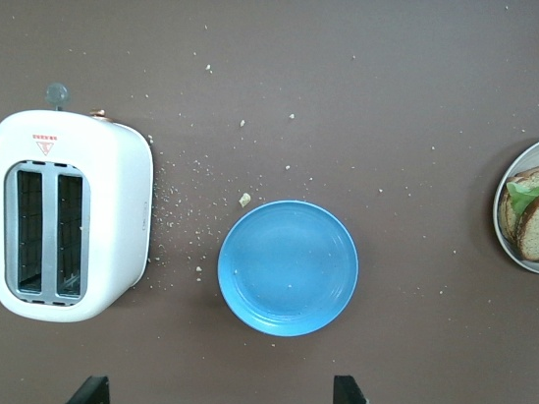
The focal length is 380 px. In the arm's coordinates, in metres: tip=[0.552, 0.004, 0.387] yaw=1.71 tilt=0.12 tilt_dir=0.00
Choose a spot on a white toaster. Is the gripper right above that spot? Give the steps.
White toaster: pixel (65, 215)
Spot straight below the gripper: (243, 228)
Gap right in the image ≈ -0.189 m
Gap up in the image ≈ 0.040 m
Image right, in the arm's axes = (cos(yaw), sin(yaw)) = (cos(1.71), sin(1.71)) = (-0.139, 0.990)
Image up, in the arm's axes = (-sin(yaw), cos(yaw)) = (-0.990, -0.139)
Move = gap right × image right + gap up × image up = -0.189 × (-0.139, 0.990) + 0.040 × (-0.990, -0.139) = (-0.013, -0.193) m
New position = tip + move = (0.552, 0.004) + (-0.013, -0.193) = (0.539, -0.189) m
Distance to move = √((-0.013)² + (-0.193)²) = 0.193 m
Lined up (within 0.02 m)? 0.193 ≥ 0.02, so no
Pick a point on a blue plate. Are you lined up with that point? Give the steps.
Blue plate: pixel (288, 265)
Spot straight below the gripper: (243, 228)
Gap right in the image ≈ 0.064 m
Gap up in the image ≈ -0.058 m
Image right, in the arm's axes = (cos(yaw), sin(yaw)) = (cos(1.71), sin(1.71)) = (-0.139, 0.990)
Image up, in the arm's axes = (-sin(yaw), cos(yaw)) = (-0.990, -0.139)
Move = gap right × image right + gap up × image up = 0.064 × (-0.139, 0.990) + (-0.058) × (-0.990, -0.139) = (0.049, 0.071) m
New position = tip + move = (0.552, 0.004) + (0.049, 0.071) = (0.601, 0.075) m
Distance to move = √(0.049² + 0.071²) = 0.086 m
Lined up (within 0.02 m)? 0.086 ≥ 0.02, so no
